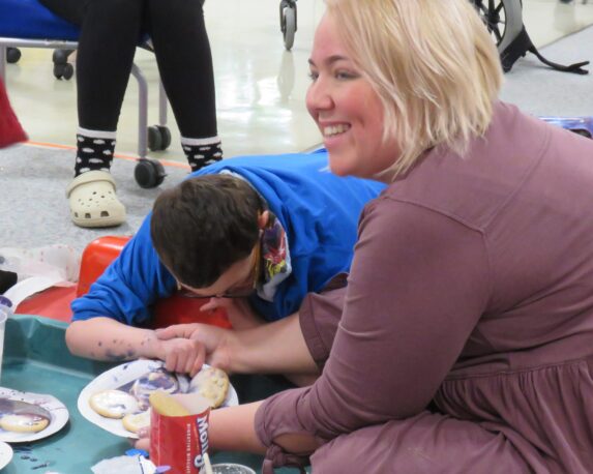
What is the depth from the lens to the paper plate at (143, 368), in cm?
195.4
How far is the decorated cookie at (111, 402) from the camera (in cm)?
190.1
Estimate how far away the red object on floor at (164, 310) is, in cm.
218.3
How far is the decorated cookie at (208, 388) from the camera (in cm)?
191.5
